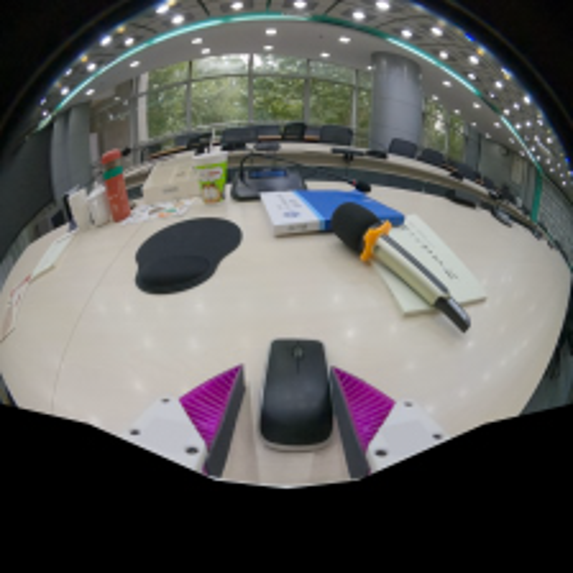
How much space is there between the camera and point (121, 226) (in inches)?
18.60

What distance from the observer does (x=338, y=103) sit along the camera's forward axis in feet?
12.393

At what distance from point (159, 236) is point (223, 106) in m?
5.044

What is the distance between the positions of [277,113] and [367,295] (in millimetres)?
5243

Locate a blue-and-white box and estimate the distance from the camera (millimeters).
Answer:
(298, 213), 416 millimeters

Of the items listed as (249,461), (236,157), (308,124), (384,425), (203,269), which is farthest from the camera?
(308,124)

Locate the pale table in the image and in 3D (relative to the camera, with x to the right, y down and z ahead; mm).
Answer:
(154, 346), at (-149, 69, 214)

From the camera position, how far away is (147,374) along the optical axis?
0.186m

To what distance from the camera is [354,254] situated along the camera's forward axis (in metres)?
0.364

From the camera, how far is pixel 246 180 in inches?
22.22

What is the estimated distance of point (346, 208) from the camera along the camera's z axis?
13.22 inches

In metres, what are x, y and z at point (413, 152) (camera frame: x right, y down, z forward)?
(1.972, -2.087, 2.596)

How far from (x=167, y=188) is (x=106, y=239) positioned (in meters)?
0.250

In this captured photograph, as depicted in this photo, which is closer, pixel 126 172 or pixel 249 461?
pixel 249 461

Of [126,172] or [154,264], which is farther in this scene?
[126,172]

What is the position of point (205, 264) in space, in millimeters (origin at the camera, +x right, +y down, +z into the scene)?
(-119, -31, 313)

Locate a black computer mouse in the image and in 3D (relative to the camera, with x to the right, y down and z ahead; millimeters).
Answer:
(298,392), at (9, 82, 158)

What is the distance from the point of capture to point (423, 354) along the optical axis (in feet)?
0.698

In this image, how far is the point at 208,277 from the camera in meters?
0.305

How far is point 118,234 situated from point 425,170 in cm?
232.8
